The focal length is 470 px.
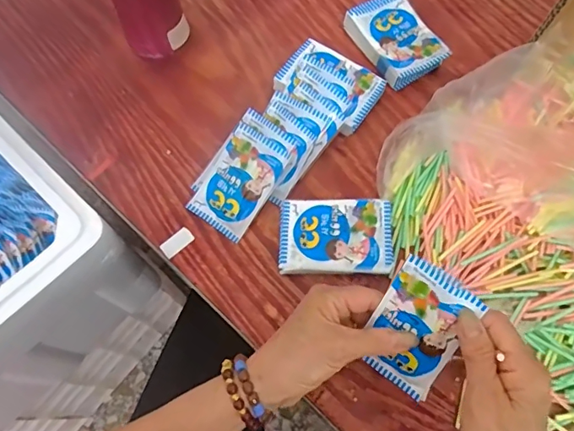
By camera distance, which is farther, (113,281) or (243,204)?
(113,281)

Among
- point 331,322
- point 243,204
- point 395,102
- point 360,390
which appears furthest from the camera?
point 395,102

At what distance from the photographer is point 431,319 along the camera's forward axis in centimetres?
33.9

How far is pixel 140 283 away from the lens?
0.60 metres

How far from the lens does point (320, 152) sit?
0.49 metres

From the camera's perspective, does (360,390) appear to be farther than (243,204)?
No

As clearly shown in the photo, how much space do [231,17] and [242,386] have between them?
0.44m

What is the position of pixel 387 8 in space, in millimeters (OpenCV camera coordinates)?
(117, -240, 548)

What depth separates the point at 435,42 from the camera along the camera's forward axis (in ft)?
1.73

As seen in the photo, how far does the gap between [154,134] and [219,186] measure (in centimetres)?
10.6

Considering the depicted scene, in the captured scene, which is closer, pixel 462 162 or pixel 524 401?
pixel 524 401

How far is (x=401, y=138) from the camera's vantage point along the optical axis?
46.0cm

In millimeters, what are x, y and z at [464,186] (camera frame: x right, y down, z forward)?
(177, -29, 464)

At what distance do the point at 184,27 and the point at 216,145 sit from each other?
14.1 centimetres

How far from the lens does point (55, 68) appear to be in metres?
0.56

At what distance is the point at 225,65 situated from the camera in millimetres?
551

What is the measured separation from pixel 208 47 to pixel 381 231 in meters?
0.30

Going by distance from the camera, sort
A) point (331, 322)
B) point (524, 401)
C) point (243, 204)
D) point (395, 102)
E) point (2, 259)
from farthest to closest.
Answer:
point (2, 259) > point (395, 102) > point (243, 204) > point (331, 322) > point (524, 401)

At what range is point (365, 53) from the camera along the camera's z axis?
54.8 cm

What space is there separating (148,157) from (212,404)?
27.7cm

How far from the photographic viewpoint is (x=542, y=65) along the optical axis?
0.42m

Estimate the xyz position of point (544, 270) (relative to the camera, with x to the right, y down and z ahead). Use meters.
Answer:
(0.244, 0.052, 0.439)

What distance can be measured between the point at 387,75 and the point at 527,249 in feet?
0.77
